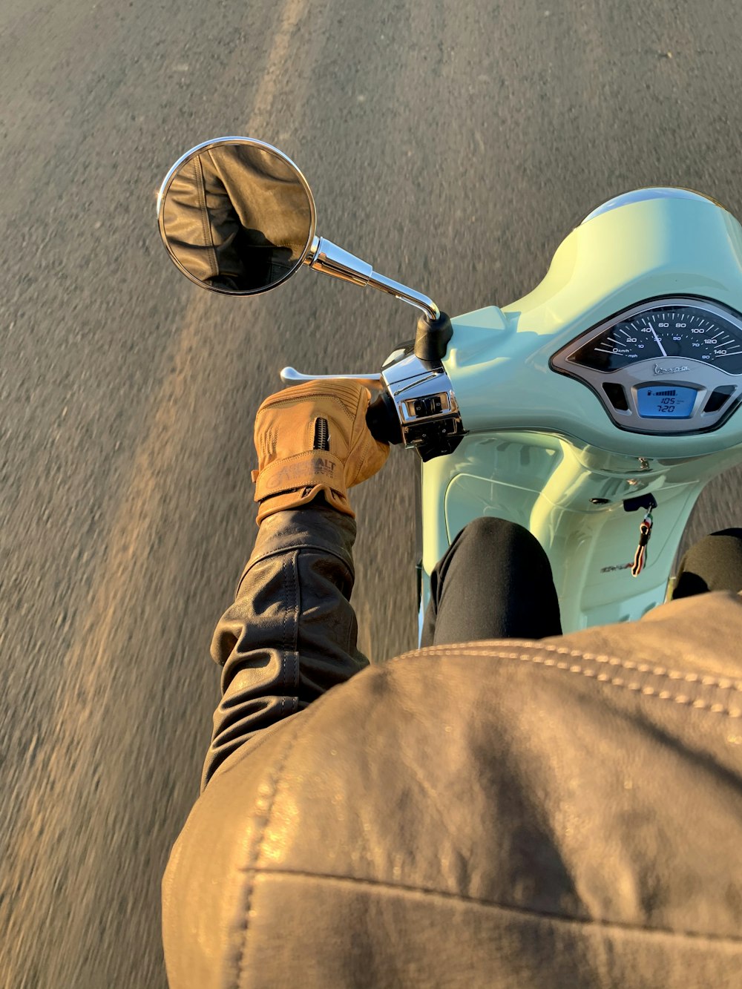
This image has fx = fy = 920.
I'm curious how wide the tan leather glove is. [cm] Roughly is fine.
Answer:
12
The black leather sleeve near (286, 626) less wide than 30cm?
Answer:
Yep.
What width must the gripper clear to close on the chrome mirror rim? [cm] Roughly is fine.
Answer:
12
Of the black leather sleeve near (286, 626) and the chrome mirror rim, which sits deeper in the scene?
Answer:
black leather sleeve
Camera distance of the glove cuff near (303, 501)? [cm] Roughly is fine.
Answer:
89
